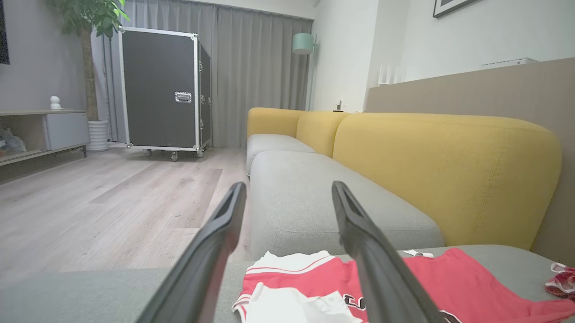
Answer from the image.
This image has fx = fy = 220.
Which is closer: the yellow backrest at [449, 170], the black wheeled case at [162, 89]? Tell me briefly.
That would be the yellow backrest.
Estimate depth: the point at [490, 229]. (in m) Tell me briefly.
Depth: 0.62 m.
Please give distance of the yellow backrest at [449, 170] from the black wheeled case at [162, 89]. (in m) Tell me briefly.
It's about 2.44 m.
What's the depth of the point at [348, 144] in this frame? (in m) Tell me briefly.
1.42 m.
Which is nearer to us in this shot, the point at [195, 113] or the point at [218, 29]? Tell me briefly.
The point at [195, 113] is nearer the lens.
